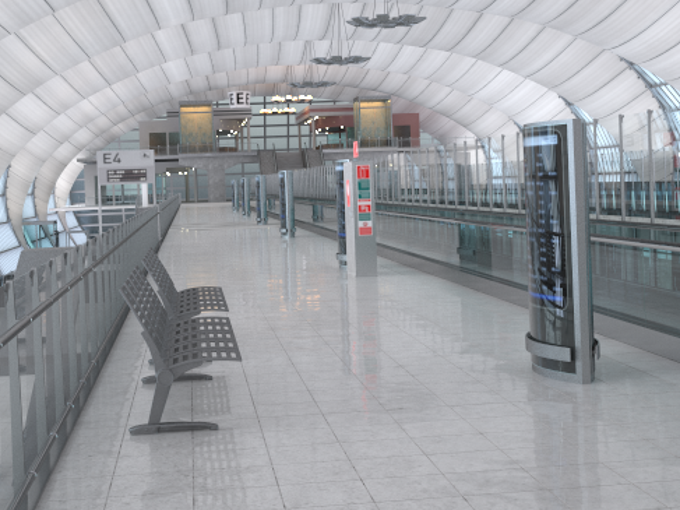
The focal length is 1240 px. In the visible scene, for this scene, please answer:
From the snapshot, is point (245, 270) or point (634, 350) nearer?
point (634, 350)

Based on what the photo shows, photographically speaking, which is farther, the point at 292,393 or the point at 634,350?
the point at 634,350

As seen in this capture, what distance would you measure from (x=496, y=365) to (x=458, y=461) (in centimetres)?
333

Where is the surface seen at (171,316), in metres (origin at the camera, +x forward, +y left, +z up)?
(10.46, 1.41, -0.51)

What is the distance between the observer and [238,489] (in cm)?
618

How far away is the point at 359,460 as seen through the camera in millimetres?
6708

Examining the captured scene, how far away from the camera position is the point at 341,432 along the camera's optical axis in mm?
7465

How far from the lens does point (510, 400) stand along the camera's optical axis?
8.30 metres

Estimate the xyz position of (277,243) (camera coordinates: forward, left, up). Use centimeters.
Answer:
(3146, 159, 29)

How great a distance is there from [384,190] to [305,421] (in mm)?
26388

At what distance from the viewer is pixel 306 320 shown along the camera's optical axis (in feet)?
44.7

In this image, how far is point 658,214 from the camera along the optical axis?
14.2 meters

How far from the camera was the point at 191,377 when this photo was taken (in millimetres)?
9676

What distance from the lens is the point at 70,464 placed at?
689 centimetres

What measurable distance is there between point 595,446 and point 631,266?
430 centimetres

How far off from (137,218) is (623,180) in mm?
9319

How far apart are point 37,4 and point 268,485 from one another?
4508cm

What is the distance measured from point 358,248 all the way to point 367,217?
507mm

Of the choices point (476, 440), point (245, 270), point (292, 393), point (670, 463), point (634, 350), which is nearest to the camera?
point (670, 463)

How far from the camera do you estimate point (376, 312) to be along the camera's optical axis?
14.2 meters

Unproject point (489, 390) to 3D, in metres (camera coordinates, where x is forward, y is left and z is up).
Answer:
(8.71, -1.04, -0.94)

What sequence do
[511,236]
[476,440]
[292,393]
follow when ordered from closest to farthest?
[476,440], [292,393], [511,236]

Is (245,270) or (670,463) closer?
(670,463)
